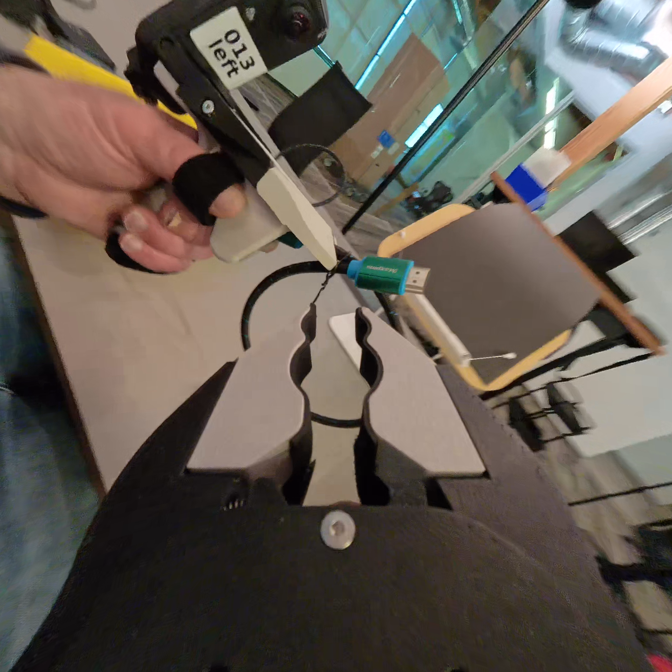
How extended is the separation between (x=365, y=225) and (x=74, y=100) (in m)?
3.872

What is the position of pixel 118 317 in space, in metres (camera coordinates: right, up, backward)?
(-0.247, 0.021, -0.321)

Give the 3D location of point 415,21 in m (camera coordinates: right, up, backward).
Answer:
(1.283, 5.038, -4.522)

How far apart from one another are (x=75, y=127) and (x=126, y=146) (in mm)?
23

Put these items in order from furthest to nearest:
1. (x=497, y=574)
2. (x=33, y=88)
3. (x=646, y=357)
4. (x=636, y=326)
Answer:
(x=646, y=357) > (x=636, y=326) > (x=33, y=88) > (x=497, y=574)

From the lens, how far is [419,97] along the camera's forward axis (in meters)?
3.227

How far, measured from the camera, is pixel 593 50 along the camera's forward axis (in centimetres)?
259.8

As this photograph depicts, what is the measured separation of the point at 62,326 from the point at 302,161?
120.1 centimetres

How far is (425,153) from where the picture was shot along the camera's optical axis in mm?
4750

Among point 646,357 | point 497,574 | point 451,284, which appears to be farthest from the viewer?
point 646,357

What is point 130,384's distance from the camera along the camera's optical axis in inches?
11.42

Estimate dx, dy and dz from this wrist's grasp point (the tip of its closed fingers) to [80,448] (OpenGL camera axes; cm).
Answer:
(-24.1, -12.1, -11.4)

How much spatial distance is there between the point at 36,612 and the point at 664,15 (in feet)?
12.693

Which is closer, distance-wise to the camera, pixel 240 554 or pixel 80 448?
pixel 240 554

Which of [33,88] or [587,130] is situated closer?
[33,88]

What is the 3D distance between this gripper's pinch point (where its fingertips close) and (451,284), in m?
0.436

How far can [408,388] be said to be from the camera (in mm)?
85

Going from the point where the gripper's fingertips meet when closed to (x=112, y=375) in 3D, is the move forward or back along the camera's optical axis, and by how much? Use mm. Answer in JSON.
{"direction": "forward", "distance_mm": 132}

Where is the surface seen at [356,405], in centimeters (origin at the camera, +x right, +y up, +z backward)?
(3.7, -12.4, -50.2)

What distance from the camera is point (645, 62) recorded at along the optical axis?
239.2 cm

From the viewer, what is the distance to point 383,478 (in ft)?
0.243

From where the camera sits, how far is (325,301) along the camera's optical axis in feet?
2.080

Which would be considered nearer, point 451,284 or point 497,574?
point 497,574

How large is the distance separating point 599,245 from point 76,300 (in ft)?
6.890

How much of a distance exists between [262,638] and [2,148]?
24.0 cm

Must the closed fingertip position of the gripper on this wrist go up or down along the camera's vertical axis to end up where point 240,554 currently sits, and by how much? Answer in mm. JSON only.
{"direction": "down", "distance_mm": 51}

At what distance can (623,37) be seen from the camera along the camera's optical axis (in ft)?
8.048
